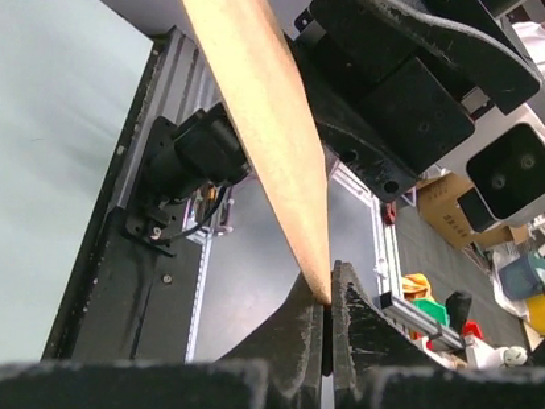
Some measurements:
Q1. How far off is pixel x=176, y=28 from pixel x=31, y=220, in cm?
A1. 45.4

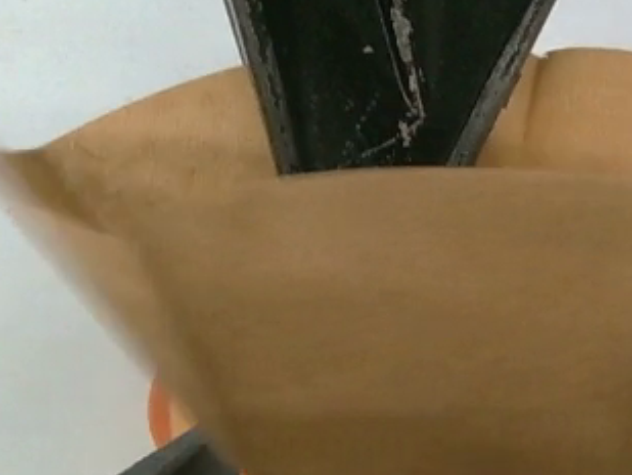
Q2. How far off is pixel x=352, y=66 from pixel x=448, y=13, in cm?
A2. 1.6

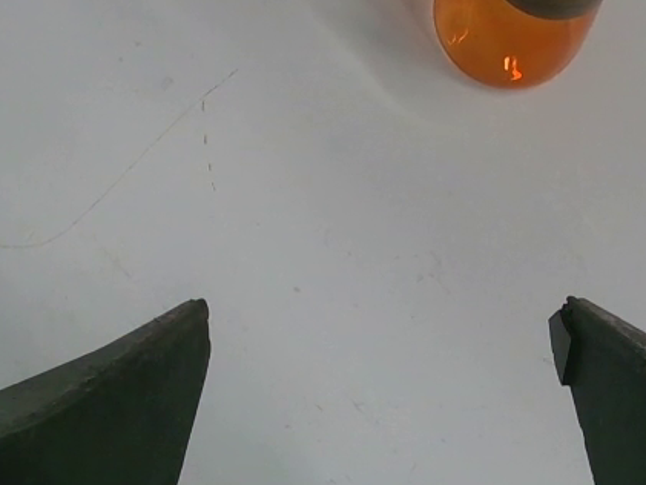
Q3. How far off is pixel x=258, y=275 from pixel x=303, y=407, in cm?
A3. 7.5

